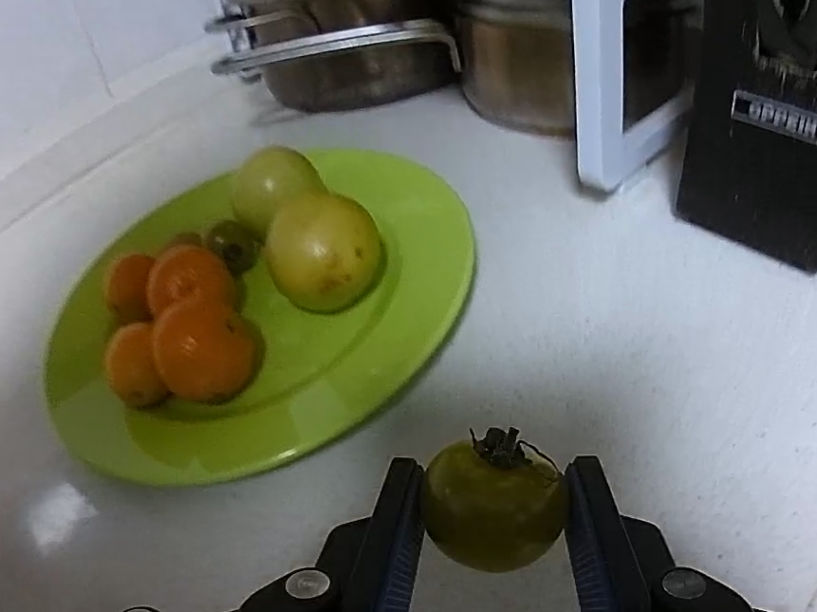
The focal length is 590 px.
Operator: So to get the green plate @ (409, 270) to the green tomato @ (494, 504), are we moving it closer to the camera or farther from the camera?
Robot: closer
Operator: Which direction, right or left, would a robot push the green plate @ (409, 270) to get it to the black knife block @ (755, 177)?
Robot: right
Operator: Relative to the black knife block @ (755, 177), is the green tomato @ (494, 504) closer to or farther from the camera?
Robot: closer
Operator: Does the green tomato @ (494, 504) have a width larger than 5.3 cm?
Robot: Nope.
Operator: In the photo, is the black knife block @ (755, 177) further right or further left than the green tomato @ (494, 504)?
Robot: right
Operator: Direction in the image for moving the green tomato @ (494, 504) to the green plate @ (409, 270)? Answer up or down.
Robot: up
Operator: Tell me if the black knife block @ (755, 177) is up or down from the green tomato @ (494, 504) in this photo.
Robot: up
